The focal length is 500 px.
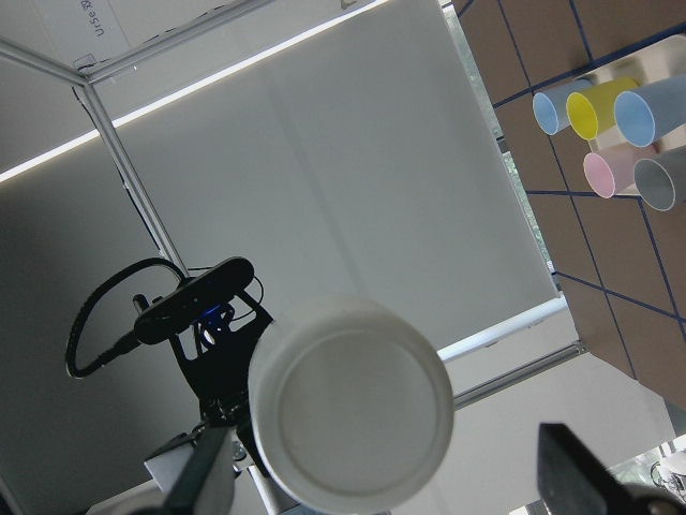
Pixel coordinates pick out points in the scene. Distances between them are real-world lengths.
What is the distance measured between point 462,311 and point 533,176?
126.7 cm

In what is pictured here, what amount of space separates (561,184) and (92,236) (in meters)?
1.94

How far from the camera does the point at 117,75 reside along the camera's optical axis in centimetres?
125.1

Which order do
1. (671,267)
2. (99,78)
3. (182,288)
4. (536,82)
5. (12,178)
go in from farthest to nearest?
(12,178), (99,78), (536,82), (671,267), (182,288)

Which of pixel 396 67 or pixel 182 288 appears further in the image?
pixel 396 67

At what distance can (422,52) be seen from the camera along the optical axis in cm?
221.3

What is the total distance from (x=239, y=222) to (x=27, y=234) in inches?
36.46

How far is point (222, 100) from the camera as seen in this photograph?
221.5cm

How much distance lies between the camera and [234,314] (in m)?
0.36

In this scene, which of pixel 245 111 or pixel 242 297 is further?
pixel 245 111

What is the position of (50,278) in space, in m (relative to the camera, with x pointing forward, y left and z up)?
(2.228, 1.318, -0.093)

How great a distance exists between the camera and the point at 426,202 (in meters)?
2.32

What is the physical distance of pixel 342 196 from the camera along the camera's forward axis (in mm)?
2301

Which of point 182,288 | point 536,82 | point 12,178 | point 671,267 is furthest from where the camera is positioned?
point 12,178

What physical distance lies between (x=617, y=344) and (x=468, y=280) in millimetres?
1205

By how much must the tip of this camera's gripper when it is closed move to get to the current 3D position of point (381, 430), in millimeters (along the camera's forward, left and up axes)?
(75, -5, -24)

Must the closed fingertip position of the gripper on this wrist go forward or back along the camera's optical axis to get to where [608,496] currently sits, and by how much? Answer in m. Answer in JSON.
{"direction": "back", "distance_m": 0.051}

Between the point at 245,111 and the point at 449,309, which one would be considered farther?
the point at 449,309

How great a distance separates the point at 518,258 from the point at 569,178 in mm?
1370

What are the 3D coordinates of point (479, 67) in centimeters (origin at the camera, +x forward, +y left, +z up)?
(124.2, -33.5, 47.5)

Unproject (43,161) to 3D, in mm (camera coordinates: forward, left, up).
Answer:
(2152, 1307, 416)

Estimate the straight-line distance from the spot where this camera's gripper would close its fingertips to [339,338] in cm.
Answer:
7.2

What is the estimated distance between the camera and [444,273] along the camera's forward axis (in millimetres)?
2369

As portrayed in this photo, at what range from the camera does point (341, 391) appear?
0.760 feet

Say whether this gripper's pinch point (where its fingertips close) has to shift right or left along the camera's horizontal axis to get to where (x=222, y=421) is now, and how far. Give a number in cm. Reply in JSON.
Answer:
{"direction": "left", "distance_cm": 8.3}

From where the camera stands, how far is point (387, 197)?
2.31m

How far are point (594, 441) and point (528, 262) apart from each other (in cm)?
100.0
